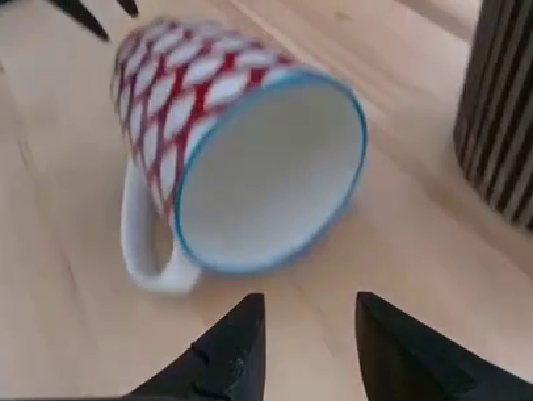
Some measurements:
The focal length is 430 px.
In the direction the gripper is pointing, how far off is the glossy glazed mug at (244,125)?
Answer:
2.0 inches ahead.
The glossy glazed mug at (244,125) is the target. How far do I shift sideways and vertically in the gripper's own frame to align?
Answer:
It's 0.8 inches to the left and 1.6 inches up in the gripper's frame.
